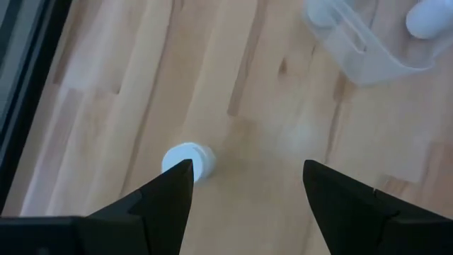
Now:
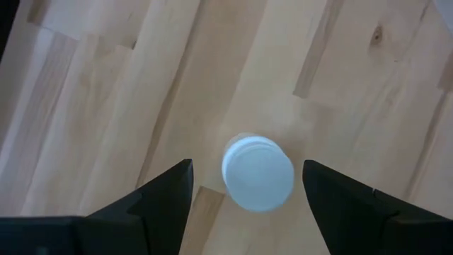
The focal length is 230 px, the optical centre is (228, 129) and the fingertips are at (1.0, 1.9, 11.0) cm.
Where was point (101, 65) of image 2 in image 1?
[98, 106]
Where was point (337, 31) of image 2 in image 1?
[255, 67]
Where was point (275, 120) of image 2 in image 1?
[214, 133]
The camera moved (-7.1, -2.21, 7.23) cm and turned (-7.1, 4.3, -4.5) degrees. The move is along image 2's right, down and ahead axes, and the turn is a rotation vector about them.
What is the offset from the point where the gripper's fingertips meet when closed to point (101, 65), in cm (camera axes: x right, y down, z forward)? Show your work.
Match in image 1: (98, 106)
Lens distortion: small
With the camera's turn undone = (98, 106) rotated by (7.1, -4.3, 4.5) degrees = (74, 63)
Disparity in x = 74 - 101 = -27 px
Pixels from centre = 74 - 228 = -154 px
Depth = (focal length * move right - pixels from centre * move ahead) / disparity = (230 * (-7.1) - (-154) * 7.23) / (-27) = (-1633 - (-1113.42)) / (-27) = -519.58 / (-27) = 19.2 cm
Right of the camera = (x - centre x) * depth / focal length = (101 - 228) * 19.2 / 230 = -10.6 cm
Down from the camera = (y - centre y) * depth / focal length = (65 - 129) * 19.2 / 230 = -5.3 cm
From the fingertips = (right, down, depth) - fingertips = (-10.6, -5.3, 19.2) - (1.0, 1.9, 11.0) = (-11.6, -7.2, 8.2) cm
Would the fingertips close on that exact spot? no
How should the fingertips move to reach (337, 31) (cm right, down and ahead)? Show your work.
Match in image 1: (255, 67)
Lens distortion: small
With the camera's turn undone = (255, 67) rotated by (7.1, -4.3, 4.5) degrees = (244, 38)
Disparity in x = 244 - 337 = -93 px
Pixels from centre = 244 - 228 = 16 px
Depth = (focal length * move right - pixels from centre * move ahead) / disparity = (230 * (-7.1) - 16 * 7.23) / (-93) = (-1633 - 115.68) / (-93) = -1748.68 / (-93) = 18.8 cm
Right of the camera ≈ 9.1 cm
Down from the camera ≈ -8.1 cm
From the fingertips = (right, down, depth) - fingertips = (9.1, -8.1, 18.8) - (1.0, 1.9, 11.0) = (8.1, -10.0, 7.8) cm
Would the fingertips close on that exact spot? no
